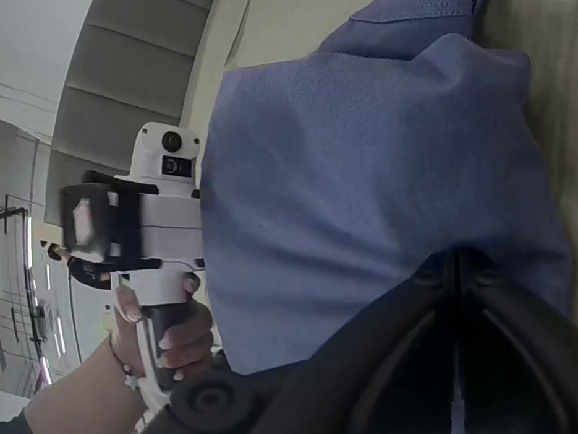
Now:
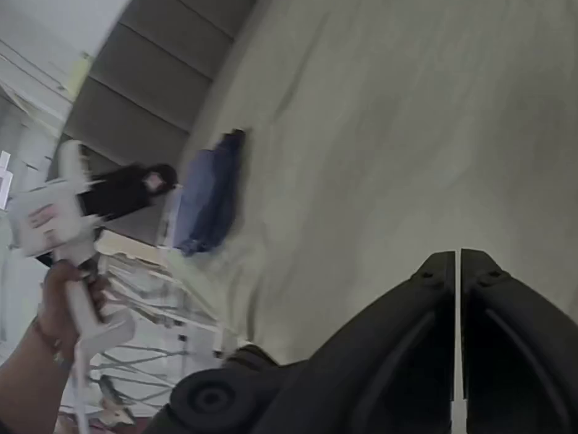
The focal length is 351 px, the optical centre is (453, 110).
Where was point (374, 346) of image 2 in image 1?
on the gripper
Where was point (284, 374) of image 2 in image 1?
on the gripper
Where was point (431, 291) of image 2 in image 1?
on the gripper
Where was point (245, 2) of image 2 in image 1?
out of view
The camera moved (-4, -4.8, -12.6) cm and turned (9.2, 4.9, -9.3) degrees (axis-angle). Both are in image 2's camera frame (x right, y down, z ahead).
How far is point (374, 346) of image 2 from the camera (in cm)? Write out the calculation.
In image 1: it moves with the camera, so can't triangulate
Depth ~ 6.0 cm
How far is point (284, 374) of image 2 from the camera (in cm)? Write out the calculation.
In image 1: it moves with the camera, so can't triangulate
Depth ~ 5.5 cm
